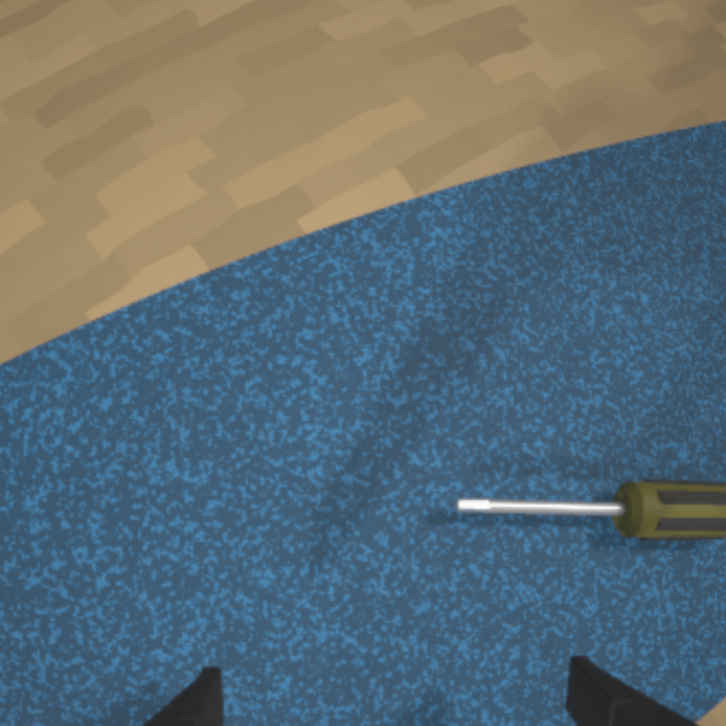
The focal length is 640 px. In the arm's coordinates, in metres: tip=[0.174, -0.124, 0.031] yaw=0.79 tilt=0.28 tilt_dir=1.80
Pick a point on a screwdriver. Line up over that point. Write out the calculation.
Screwdriver: at (643, 509)
Spot straight below the gripper: (370, 672)
Offset right in the picture ≈ 0.088 m
Offset up in the picture ≈ 0.048 m
Picture right, in the arm's axes = (cos(yaw), sin(yaw)) = (cos(0.79), sin(0.79)) = (0.704, 0.710)
Picture up, in the arm's axes = (-sin(yaw), cos(yaw)) = (-0.710, 0.704)
Move = offset right * picture right + offset up * picture up = 0.088 * (0.704, 0.710) + 0.048 * (-0.710, 0.704) = (0.028, 0.096) m
Goal = tip + move = (0.174, -0.124) + (0.028, 0.096) = (0.202, -0.028) m
Distance to move = sqrt(0.028^2 + 0.096^2) = 0.100 m
Lined up before moving (within 0.02 m)? 0.100 >= 0.02, so no
